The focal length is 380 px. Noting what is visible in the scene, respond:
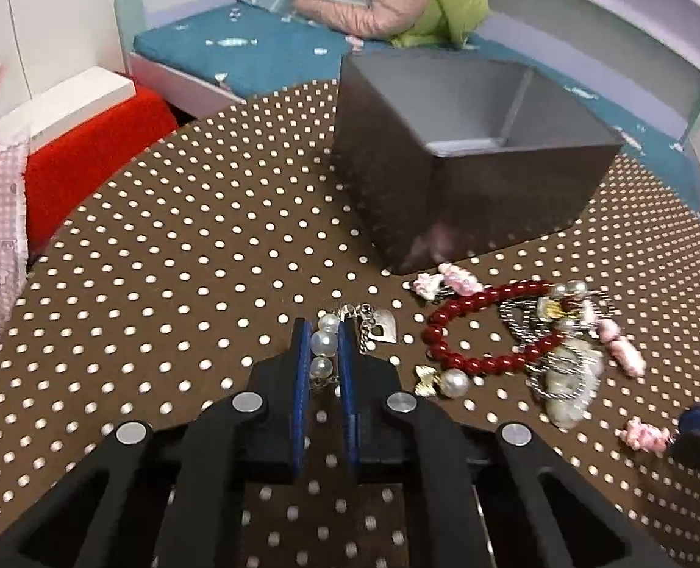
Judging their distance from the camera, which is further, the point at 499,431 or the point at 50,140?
the point at 50,140

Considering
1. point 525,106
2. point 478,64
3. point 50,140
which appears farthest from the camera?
point 50,140

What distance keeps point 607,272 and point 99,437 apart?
27.2 centimetres

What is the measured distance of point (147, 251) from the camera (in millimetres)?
159

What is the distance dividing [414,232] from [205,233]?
99 millimetres

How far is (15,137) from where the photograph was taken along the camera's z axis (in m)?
0.638

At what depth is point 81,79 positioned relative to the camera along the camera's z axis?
0.827 m

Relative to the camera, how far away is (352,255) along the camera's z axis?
175 millimetres

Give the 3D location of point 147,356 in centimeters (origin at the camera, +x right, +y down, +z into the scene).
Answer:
(-7.9, 3.1, 13.1)

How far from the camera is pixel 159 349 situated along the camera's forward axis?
133mm

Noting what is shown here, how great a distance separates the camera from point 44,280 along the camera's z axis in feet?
0.453

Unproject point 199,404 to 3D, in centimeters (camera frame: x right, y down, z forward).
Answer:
(-5.4, 4.6, 12.5)

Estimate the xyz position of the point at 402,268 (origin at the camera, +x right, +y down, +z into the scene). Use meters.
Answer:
(0.024, -0.007, 0.168)

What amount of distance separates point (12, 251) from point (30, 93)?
604 millimetres

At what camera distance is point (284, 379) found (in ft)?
0.298

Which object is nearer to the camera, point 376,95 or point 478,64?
point 376,95

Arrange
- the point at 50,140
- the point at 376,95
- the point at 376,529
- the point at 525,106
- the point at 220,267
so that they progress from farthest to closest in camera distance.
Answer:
1. the point at 50,140
2. the point at 525,106
3. the point at 220,267
4. the point at 376,95
5. the point at 376,529

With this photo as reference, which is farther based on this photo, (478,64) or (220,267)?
(478,64)

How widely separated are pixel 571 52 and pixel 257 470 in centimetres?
174.1

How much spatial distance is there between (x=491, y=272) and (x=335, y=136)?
11.2cm

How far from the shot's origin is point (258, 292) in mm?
156

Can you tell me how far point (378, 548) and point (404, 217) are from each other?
0.410 ft

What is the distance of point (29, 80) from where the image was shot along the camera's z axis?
71.7cm
